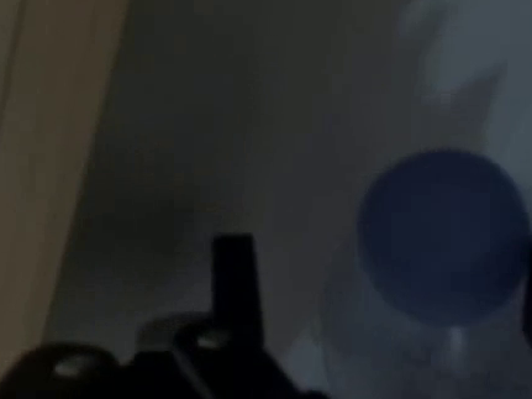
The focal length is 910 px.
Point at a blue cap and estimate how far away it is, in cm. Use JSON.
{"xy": [444, 219], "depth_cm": 16.2}
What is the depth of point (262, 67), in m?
0.147
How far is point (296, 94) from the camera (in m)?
0.164
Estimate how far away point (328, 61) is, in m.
0.168
